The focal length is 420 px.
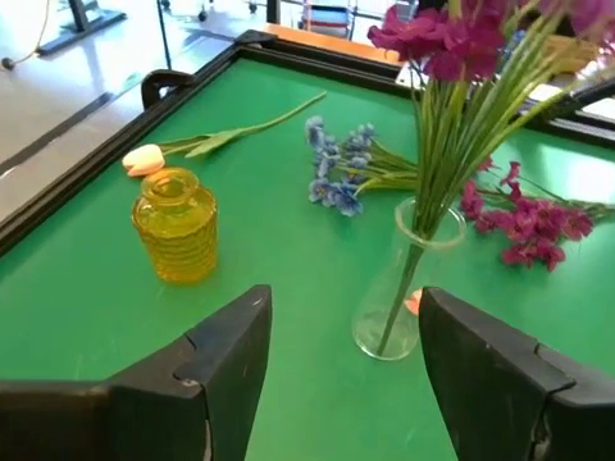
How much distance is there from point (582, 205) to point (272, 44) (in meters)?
0.565

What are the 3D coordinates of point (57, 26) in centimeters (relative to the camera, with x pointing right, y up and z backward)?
(-165.1, 134.6, -268.7)

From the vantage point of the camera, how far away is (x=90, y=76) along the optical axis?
7.681 feet

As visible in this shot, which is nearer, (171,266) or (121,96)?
(171,266)

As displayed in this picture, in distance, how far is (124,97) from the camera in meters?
2.221

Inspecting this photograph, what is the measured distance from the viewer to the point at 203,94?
64.1cm

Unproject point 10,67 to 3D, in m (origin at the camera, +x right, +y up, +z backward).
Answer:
(-1.698, 0.935, -2.325)

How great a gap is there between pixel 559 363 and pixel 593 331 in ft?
1.374

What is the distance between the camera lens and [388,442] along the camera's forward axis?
0.319 meters

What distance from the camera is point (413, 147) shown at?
589 mm

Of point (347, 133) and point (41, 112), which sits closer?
point (347, 133)

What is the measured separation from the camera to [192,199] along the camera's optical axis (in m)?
0.357

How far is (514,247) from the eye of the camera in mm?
447

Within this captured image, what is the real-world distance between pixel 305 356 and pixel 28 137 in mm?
2111

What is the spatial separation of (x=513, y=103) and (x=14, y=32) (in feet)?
10.913

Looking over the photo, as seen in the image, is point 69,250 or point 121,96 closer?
point 69,250

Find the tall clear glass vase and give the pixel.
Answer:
[391,301]

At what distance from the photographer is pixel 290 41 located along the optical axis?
769mm
